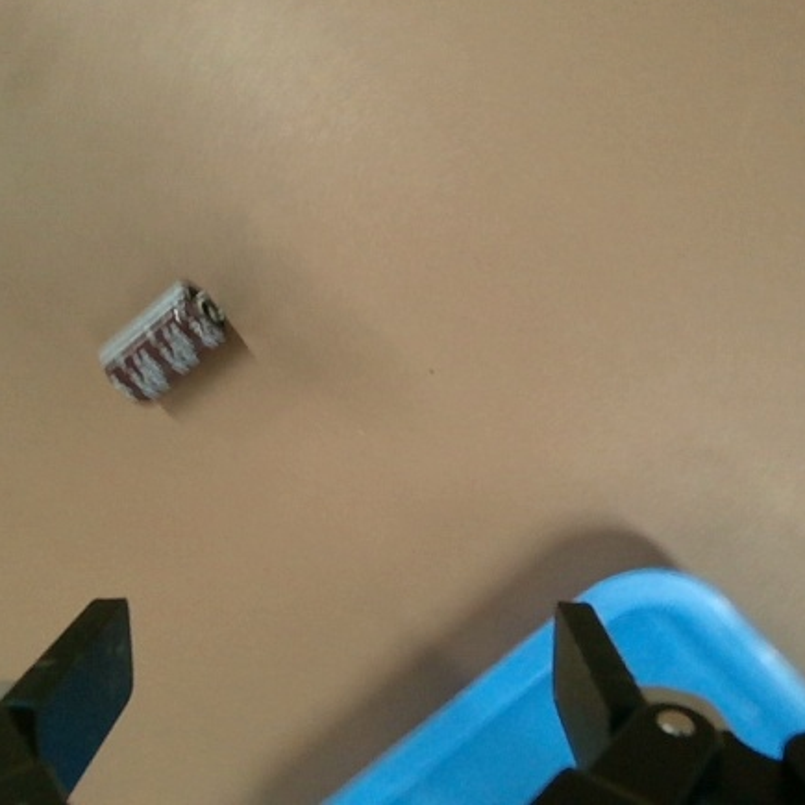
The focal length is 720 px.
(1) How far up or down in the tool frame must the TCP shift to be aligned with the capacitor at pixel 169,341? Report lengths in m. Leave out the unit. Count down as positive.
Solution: -0.062
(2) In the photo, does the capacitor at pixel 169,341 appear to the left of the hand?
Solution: yes
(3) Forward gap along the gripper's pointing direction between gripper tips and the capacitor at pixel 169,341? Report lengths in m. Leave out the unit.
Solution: 0.122
